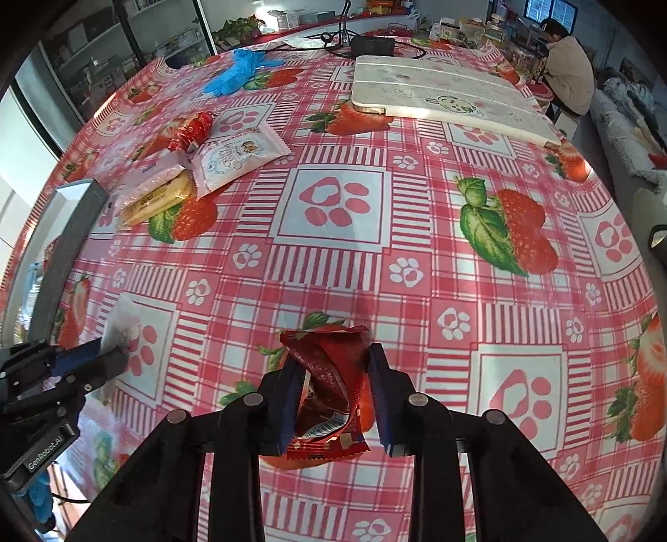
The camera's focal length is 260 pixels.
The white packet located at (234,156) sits 6.6 inches from the camera.
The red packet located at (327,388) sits 3.9 inches from the camera.
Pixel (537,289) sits 5.1 inches from the camera.
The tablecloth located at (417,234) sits 5.9 inches from the camera.
